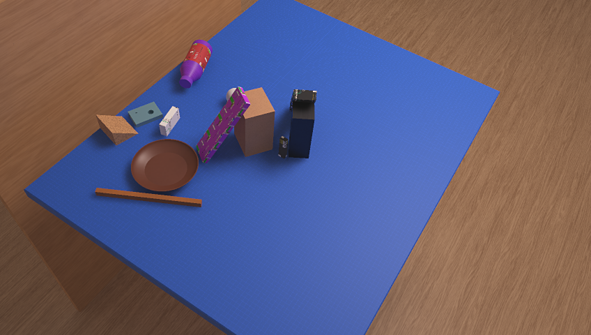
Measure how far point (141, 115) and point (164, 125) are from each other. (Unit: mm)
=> 81 millimetres.
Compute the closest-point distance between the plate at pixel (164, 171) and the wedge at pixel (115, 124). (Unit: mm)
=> 55 millimetres.
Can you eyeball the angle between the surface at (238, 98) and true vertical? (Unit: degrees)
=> 35 degrees.
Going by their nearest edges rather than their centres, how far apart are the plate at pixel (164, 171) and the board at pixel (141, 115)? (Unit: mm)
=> 74 millimetres.
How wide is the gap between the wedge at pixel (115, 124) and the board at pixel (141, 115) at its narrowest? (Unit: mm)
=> 7 millimetres.
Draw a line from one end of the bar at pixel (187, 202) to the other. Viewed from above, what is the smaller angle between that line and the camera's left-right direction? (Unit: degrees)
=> 5 degrees.
